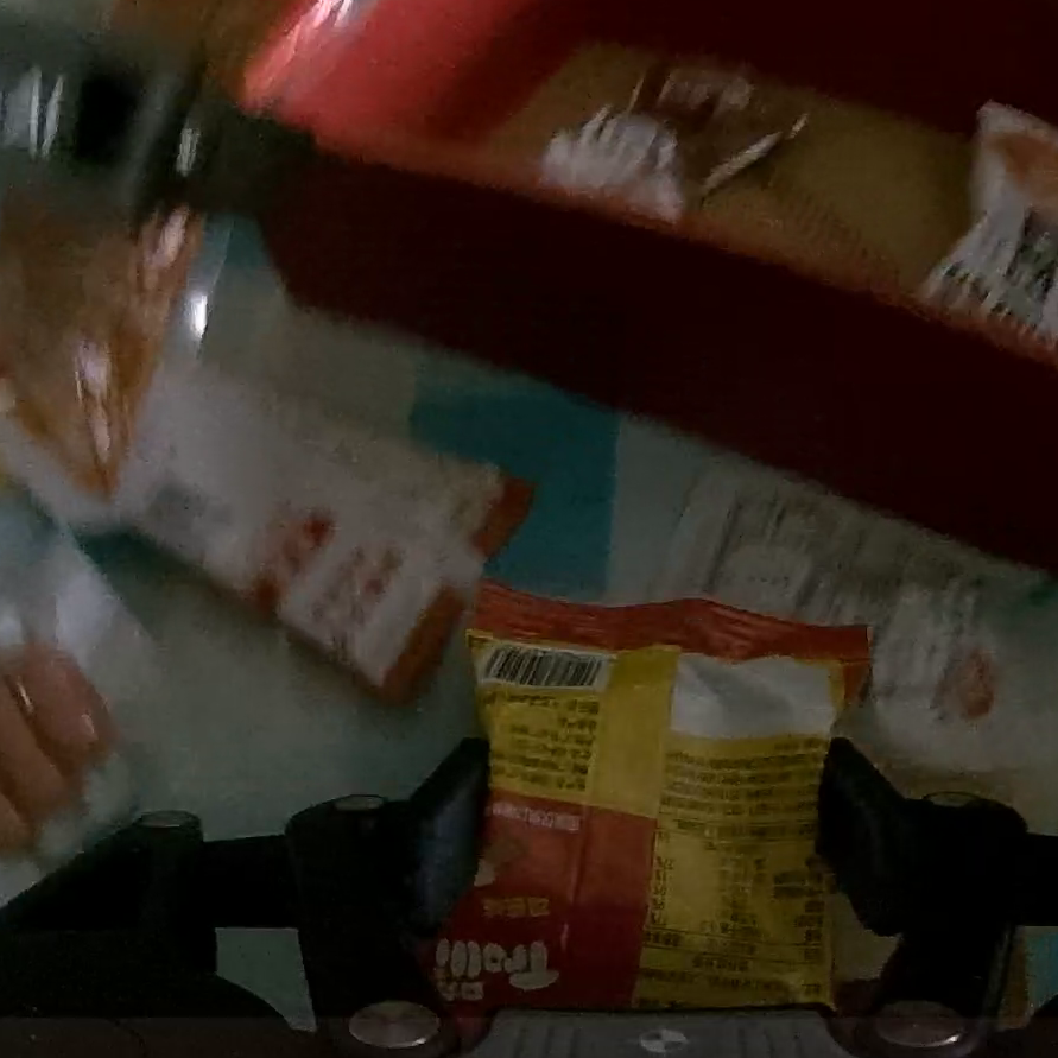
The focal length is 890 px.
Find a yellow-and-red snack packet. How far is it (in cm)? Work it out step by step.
Position in the image: (665, 741)
Edge pixels: (490, 795), (815, 831)
Span in the image = √((815 − 490)² + (831 − 795)²) = 327 px
Real span ≈ 4.8 cm
Distance = focal length × real span / span in the image = 890 × 4.8 / 327 = 13.1 cm
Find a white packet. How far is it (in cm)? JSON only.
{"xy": [1045, 254], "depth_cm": 22.3}
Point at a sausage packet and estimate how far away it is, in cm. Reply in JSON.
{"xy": [12, 741], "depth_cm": 16.6}
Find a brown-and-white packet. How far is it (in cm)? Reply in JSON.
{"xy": [653, 135], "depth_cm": 24.3}
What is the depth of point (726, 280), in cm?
16.9
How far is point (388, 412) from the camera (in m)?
0.22
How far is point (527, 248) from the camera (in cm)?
18.5
